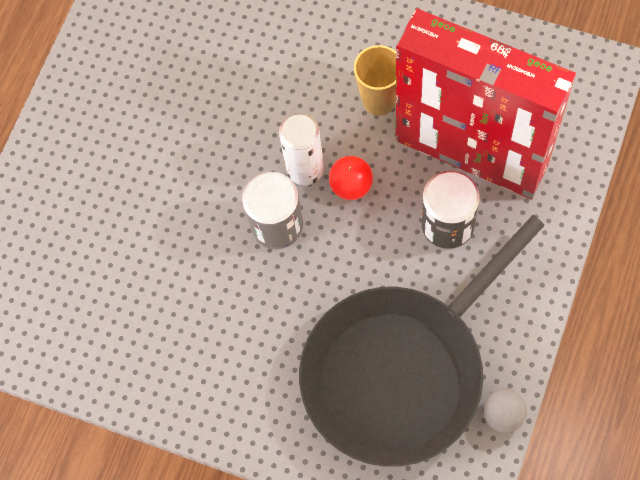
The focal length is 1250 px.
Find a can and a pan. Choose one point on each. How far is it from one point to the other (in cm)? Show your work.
Can: pixel (302, 149), depth ~ 164.4 cm
Pan: pixel (398, 368), depth ~ 166.7 cm
Offset across the image ~ 31.8 cm
Depth offset = 166.7 - 164.4 = 2.3 cm
Distance = sqrt(offset across the image**2 + depth offset**2) = sqrt(31.8**2 + 2.3**2) = 31.9 cm
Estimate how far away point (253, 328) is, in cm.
170.1
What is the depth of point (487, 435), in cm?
163.4
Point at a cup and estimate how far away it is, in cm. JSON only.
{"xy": [377, 74], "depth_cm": 177.9}
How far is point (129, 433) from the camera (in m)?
1.661
